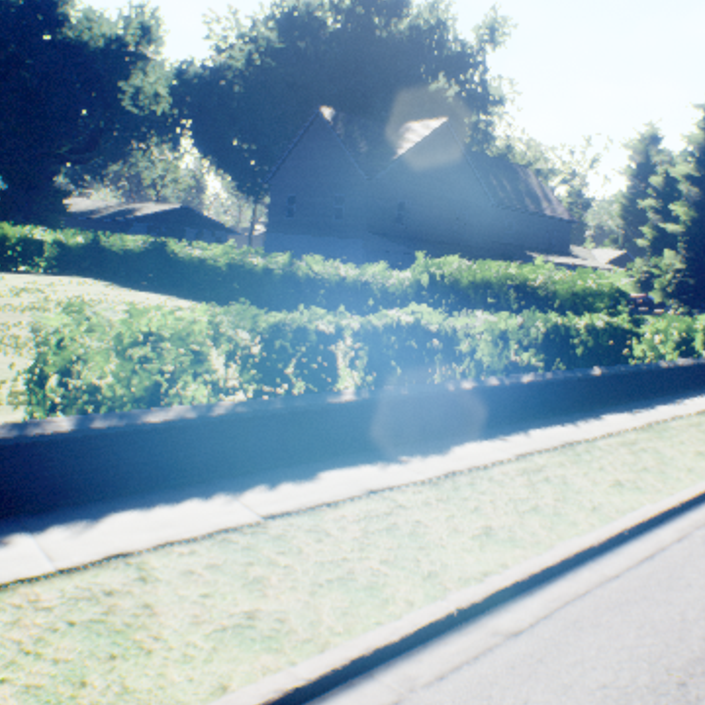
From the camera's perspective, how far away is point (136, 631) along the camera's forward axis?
4.65 metres

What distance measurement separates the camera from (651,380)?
46.6ft

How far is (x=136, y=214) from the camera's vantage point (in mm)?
62099

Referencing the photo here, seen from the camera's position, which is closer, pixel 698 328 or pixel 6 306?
pixel 698 328

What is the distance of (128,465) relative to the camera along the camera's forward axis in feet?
22.8

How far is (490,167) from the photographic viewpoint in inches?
1740

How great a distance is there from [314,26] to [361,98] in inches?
370

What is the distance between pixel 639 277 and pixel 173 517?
60.8m

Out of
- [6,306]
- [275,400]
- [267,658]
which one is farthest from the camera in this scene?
[6,306]

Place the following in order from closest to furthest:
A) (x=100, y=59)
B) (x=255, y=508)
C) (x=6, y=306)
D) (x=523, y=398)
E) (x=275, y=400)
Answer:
(x=255, y=508) → (x=275, y=400) → (x=523, y=398) → (x=6, y=306) → (x=100, y=59)

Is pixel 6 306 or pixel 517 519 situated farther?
pixel 6 306

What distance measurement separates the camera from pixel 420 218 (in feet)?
118

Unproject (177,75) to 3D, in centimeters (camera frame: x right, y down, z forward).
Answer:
(-1436, -2309, 5092)

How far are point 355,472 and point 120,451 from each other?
2604 mm

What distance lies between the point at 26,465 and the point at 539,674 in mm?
4748

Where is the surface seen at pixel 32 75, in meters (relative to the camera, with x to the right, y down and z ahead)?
(-30.65, -27.10, 61.19)

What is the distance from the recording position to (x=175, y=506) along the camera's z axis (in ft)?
21.8

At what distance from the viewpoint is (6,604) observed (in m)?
4.90

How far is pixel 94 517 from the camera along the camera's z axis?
6291 millimetres

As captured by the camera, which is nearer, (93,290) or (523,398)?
(523,398)

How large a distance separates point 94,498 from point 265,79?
5027cm

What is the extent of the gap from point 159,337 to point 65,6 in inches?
2526

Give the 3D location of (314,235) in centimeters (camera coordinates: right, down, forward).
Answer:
(-215, -713, 3730)
